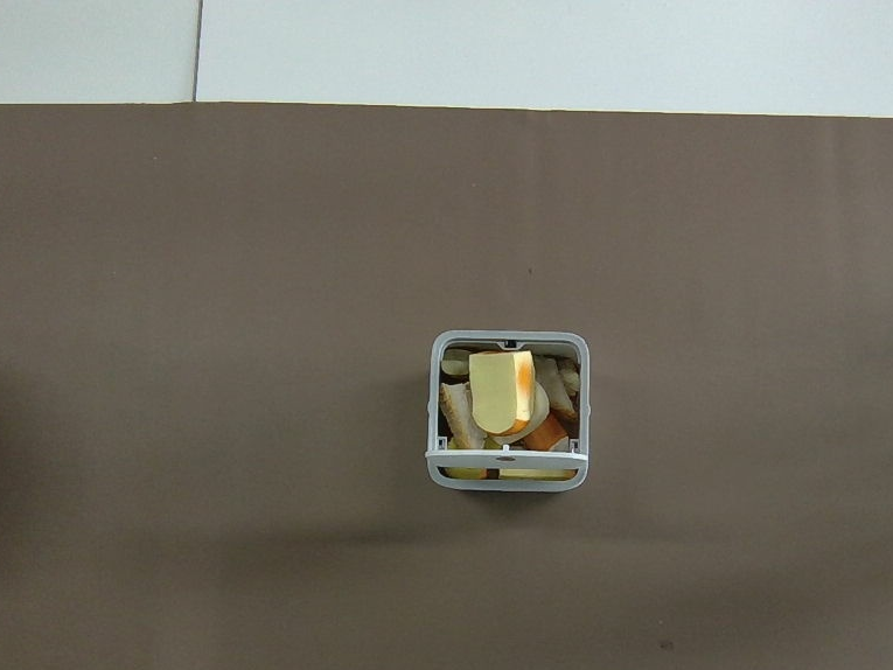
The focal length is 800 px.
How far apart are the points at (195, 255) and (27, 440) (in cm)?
26.9
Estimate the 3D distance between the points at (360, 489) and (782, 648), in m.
0.483
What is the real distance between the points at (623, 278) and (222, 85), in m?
0.518
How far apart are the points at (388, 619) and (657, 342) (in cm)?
42.0
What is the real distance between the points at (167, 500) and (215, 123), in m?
0.434
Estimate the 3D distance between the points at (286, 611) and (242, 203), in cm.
45.7
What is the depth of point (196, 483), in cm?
86.0
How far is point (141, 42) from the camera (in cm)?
94.0
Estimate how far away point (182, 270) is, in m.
0.898
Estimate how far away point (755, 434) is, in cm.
88.3
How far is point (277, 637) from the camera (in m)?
0.847
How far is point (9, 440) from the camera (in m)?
0.867
